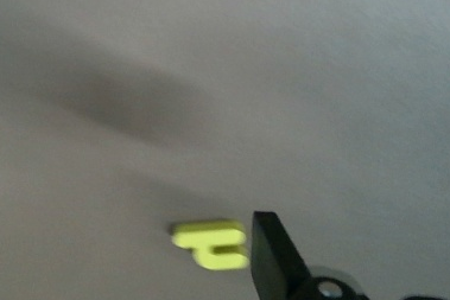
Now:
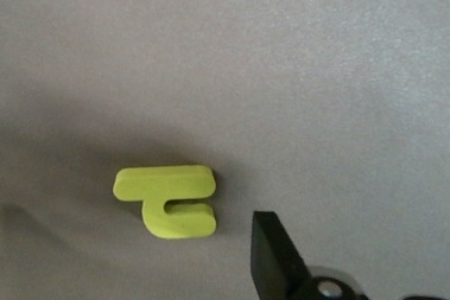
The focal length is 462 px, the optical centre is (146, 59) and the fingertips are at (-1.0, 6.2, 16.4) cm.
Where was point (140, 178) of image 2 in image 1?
[190, 231]
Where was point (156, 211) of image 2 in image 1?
[204, 251]
